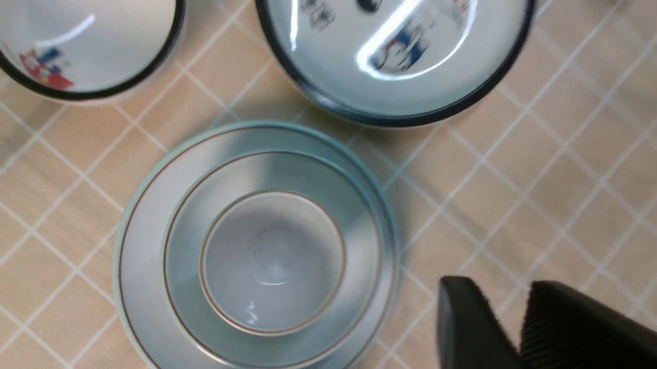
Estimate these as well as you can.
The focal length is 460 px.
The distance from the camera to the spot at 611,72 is 14 inches.
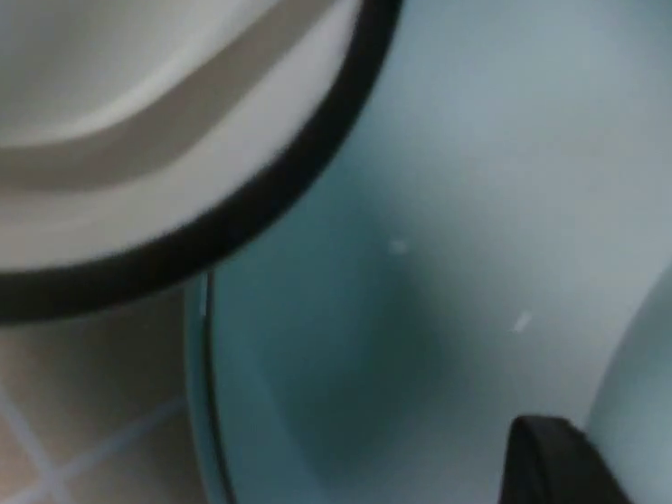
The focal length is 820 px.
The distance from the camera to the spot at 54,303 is 5 inches.
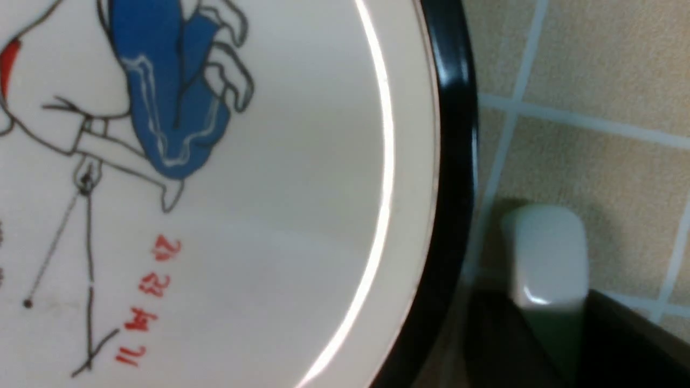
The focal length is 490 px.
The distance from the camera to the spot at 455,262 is 3 inches.
